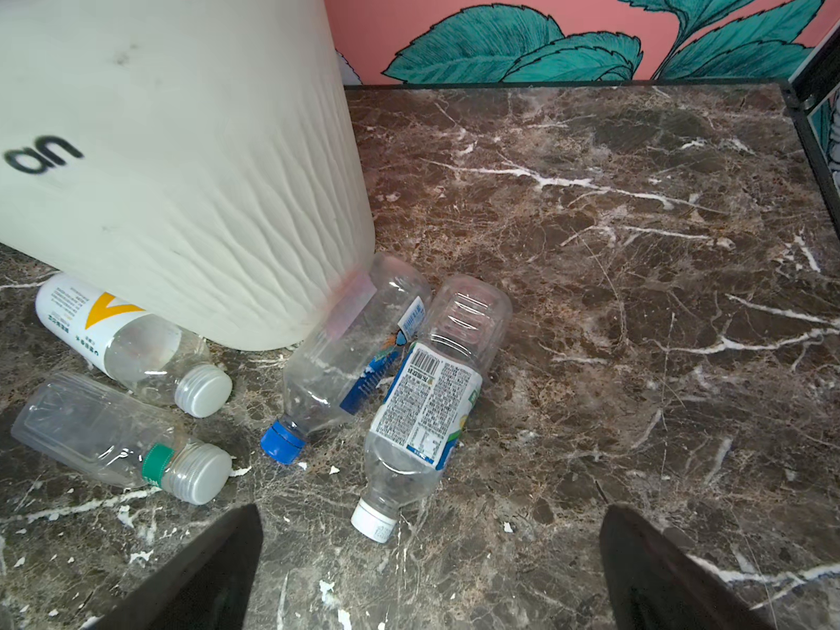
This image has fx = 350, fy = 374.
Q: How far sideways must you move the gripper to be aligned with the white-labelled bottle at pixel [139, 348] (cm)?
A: Looks like 23.7 centimeters left.
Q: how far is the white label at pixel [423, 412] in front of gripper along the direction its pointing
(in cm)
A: Approximately 13.8 centimeters.
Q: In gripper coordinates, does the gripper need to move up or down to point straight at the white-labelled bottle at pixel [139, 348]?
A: The gripper should go down.
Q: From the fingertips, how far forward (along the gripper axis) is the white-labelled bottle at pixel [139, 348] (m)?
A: 0.196 meters ahead.
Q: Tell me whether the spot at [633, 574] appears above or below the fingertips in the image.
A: The spot at [633, 574] appears below the fingertips in the image.
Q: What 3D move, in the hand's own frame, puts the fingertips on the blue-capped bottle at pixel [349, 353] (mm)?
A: The gripper should go 58 millimeters left, 55 millimeters down and 179 millimeters forward.
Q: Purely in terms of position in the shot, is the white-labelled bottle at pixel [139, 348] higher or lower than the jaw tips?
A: The white-labelled bottle at pixel [139, 348] is higher in the shot.
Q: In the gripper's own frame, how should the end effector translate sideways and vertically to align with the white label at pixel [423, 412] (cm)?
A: Aligning the claw with the white label at pixel [423, 412] in the gripper frame takes 0.1 centimeters left and 7.7 centimeters down.
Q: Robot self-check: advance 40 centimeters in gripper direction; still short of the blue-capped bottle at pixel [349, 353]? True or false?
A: False
